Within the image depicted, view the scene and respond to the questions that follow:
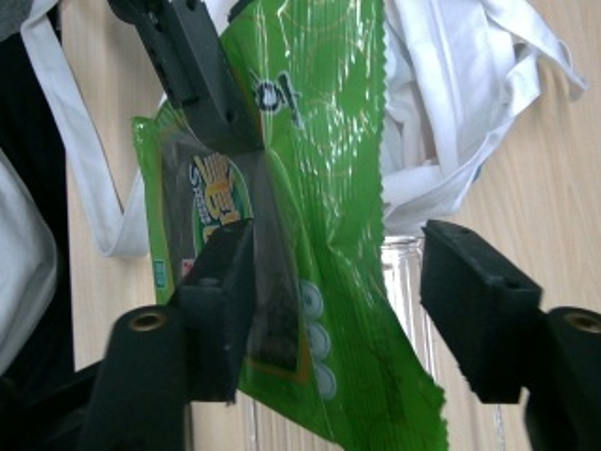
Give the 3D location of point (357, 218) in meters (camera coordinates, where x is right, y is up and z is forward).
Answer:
(0.012, 0.001, 0.089)

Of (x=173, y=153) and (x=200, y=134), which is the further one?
(x=173, y=153)

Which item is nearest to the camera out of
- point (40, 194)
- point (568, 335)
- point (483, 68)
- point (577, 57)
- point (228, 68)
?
point (568, 335)

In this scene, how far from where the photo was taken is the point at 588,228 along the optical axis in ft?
1.23

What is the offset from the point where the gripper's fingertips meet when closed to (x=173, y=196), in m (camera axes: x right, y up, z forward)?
(-0.060, 0.018, 0.049)

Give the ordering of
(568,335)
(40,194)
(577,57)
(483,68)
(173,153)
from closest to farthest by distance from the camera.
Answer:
(568,335)
(173,153)
(483,68)
(40,194)
(577,57)

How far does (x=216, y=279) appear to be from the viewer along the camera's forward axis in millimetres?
72

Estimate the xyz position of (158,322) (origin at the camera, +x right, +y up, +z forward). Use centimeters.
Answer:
(-2.3, -1.6, 6.7)

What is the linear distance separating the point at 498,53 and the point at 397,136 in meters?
0.09

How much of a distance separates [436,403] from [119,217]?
27.1 cm

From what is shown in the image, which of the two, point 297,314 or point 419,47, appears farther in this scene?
point 419,47

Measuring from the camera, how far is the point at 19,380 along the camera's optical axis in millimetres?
342

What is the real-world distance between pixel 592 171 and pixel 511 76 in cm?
21.6

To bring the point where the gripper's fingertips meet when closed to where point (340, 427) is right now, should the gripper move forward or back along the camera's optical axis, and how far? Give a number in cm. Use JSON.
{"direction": "back", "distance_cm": 2.0}

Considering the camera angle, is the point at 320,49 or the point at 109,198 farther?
the point at 109,198

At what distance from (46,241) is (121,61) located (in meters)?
0.16

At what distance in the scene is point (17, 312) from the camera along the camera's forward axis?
1.077 feet

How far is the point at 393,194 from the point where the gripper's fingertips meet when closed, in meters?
0.16

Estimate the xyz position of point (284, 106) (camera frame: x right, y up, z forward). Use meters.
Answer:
(-0.004, 0.028, 0.096)

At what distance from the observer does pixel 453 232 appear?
0.09 metres

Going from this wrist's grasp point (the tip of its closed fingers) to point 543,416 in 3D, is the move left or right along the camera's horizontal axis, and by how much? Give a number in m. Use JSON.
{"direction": "right", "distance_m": 0.031}

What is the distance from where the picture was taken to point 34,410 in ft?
0.20

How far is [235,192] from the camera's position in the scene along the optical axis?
0.407ft

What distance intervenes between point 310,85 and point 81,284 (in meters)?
0.26

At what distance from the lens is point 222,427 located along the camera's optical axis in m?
0.29

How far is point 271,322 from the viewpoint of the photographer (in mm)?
113

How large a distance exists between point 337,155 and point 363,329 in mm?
38
